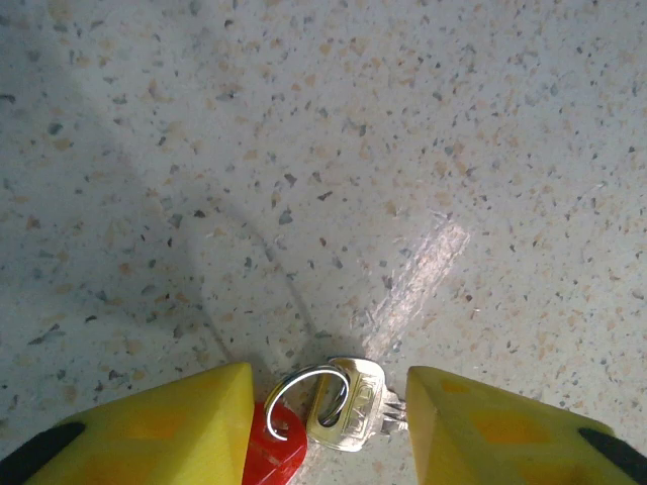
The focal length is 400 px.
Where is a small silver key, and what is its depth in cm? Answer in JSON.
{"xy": [374, 409], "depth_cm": 11.0}
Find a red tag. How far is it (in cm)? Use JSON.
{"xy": [273, 462], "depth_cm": 9.8}
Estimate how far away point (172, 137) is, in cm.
9.2
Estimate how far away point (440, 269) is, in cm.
11.5
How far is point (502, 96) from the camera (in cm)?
12.0
